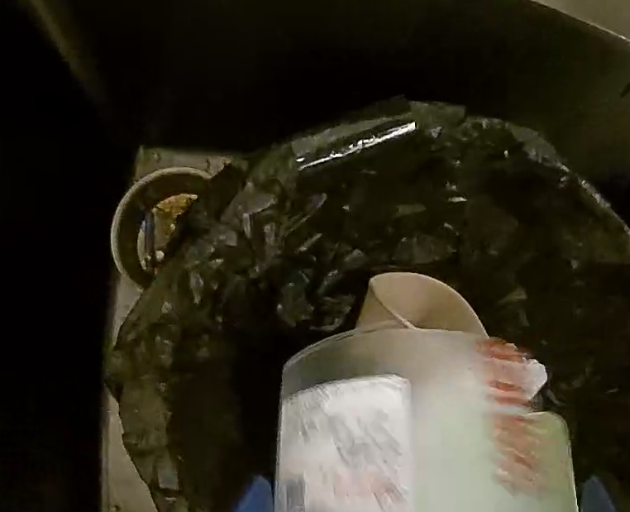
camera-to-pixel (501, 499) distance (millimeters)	84
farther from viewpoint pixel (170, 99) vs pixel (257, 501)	pixel (170, 99)
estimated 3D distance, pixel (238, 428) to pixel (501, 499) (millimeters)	192
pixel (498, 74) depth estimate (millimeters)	197
